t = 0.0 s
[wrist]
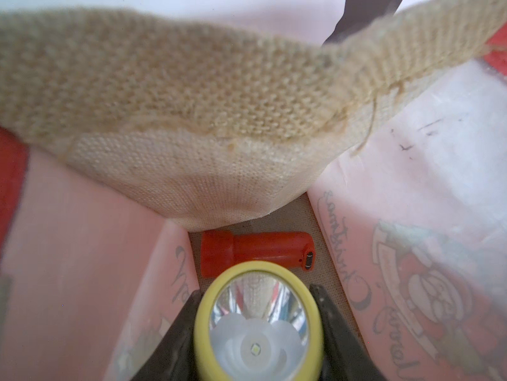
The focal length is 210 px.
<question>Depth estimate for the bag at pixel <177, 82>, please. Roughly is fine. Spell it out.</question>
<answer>forty-five millimetres</answer>
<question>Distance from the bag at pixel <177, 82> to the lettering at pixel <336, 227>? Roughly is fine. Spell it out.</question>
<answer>two hundred twenty-seven millimetres</answer>
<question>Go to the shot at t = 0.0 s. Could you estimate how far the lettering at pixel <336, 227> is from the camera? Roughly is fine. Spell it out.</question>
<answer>two hundred thirty-five millimetres</answer>
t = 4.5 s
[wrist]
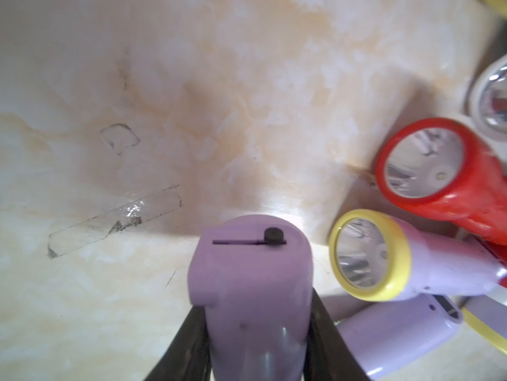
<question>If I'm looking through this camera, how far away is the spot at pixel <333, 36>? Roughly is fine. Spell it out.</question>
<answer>ninety-seven millimetres</answer>
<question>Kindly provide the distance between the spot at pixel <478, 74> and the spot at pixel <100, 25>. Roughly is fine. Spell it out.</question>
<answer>one hundred ninety-seven millimetres</answer>
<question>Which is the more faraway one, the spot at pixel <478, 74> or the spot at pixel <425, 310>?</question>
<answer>the spot at pixel <425, 310></answer>
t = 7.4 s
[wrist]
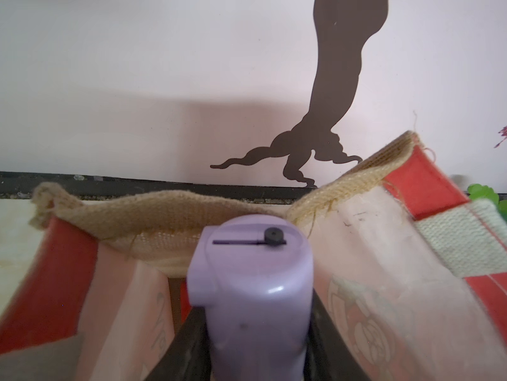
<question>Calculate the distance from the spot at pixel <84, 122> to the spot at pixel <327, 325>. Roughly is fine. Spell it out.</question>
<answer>two hundred ninety millimetres</answer>
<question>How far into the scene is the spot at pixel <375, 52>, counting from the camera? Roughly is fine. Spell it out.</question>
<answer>one hundred ninety-seven millimetres</answer>
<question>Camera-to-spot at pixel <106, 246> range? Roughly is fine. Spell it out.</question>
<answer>eighty-seven millimetres</answer>
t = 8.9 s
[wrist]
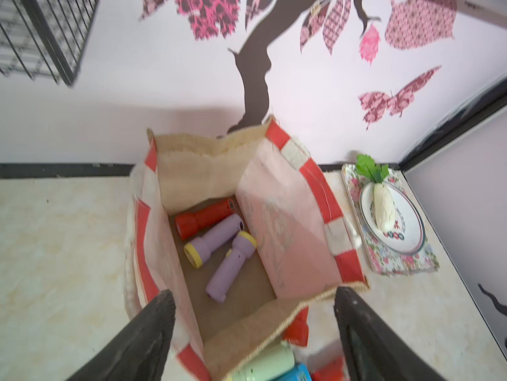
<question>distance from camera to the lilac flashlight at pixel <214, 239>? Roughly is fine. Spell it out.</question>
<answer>four hundred two millimetres</answer>
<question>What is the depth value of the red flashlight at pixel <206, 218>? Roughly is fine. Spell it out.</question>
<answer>four hundred seventeen millimetres</answer>
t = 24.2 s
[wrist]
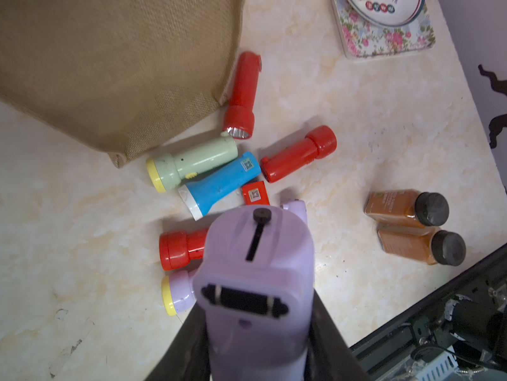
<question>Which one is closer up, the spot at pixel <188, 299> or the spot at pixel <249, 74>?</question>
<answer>the spot at pixel <188, 299></answer>
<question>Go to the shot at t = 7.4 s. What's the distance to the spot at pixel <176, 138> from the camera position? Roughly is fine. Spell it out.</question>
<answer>two hundred sixty-eight millimetres</answer>
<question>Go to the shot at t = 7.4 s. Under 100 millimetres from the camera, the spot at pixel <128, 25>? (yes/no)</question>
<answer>no</answer>
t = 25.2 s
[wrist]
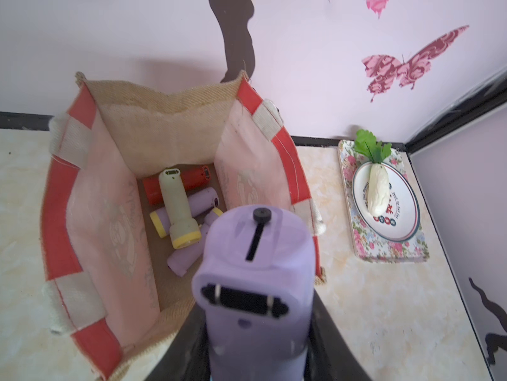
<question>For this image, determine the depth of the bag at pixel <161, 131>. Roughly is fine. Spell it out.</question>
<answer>two hundred sixty-eight millimetres</answer>
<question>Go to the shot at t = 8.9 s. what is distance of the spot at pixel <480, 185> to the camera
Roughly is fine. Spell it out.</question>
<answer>five hundred ninety-nine millimetres</answer>
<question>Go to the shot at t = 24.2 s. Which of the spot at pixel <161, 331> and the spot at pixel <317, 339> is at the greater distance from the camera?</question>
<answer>the spot at pixel <161, 331></answer>
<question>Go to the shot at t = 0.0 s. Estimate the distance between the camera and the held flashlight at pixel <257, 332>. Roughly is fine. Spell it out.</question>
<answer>seventy-five millimetres</answer>
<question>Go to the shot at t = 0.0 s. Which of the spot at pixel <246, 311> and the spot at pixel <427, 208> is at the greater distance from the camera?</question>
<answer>the spot at pixel <427, 208></answer>
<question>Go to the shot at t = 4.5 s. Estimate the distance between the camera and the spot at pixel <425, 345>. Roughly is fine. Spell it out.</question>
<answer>one hundred fifty-four millimetres</answer>
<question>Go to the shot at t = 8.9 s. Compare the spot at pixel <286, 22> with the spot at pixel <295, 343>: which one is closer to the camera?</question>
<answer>the spot at pixel <286, 22></answer>
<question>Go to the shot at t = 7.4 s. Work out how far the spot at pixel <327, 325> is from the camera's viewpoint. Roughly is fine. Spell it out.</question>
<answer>seventy-four millimetres</answer>
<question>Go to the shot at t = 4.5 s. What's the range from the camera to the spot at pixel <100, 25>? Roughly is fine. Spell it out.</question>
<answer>seventy-eight millimetres</answer>
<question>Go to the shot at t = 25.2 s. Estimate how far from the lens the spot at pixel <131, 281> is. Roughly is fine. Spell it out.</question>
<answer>two hundred seventy-six millimetres</answer>
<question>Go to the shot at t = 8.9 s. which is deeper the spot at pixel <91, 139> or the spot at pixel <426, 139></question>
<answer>the spot at pixel <426, 139></answer>
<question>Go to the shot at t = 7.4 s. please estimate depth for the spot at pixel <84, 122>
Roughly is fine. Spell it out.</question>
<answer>two hundred thirty-three millimetres</answer>
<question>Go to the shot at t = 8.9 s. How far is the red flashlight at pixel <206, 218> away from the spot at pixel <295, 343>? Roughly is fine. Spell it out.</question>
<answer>two hundred fifty-six millimetres</answer>
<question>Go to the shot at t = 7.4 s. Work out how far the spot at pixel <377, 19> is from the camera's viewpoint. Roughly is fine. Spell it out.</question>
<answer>one hundred seventy-four millimetres</answer>
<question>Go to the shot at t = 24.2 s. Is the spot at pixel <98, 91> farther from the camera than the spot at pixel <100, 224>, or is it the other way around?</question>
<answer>the spot at pixel <100, 224></answer>
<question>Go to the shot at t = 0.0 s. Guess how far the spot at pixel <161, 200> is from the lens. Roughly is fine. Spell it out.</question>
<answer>one hundred ten millimetres</answer>
